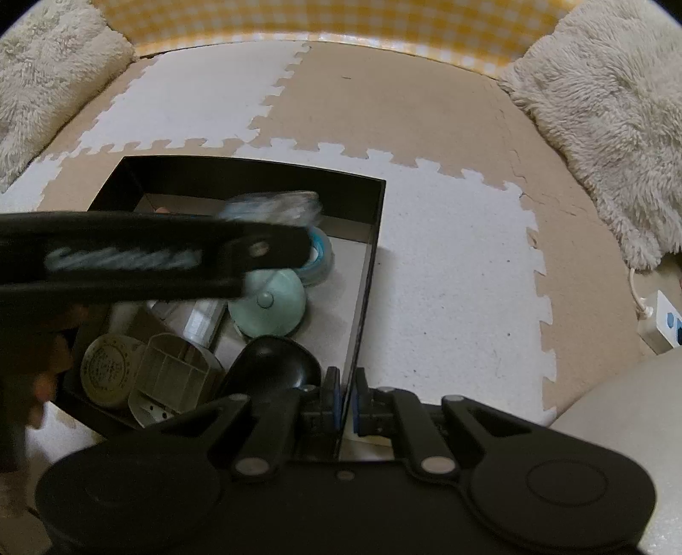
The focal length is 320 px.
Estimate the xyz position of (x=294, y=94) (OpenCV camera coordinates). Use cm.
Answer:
(-6.3, -23.8, 32.0)

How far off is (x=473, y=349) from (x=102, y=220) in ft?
0.728

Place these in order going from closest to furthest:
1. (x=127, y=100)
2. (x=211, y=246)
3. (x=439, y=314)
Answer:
(x=211, y=246) < (x=439, y=314) < (x=127, y=100)

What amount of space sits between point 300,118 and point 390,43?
10.26 inches

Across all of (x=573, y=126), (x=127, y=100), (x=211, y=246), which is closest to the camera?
(x=211, y=246)

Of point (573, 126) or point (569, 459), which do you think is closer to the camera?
point (569, 459)

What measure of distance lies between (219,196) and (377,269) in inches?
5.08

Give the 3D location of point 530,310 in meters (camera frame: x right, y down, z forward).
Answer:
(0.148, 0.012, 0.228)

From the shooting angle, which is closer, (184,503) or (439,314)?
(184,503)

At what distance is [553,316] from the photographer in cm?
22.8

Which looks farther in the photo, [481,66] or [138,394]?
[481,66]

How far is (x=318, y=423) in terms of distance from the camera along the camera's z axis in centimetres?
9.0

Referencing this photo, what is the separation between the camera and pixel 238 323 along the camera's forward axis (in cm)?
19.2

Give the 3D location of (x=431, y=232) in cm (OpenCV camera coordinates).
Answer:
(6.8, -5.2, 24.9)

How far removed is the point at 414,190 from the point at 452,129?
0.123 meters

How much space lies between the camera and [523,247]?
0.253 metres

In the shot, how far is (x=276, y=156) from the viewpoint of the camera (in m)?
0.272

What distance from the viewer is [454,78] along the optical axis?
373 millimetres

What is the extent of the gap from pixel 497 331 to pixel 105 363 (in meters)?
0.282

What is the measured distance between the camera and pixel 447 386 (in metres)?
0.201

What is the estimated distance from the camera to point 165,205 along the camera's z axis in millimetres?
223

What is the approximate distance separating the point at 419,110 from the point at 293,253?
0.313 m

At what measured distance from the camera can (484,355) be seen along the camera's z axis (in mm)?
211
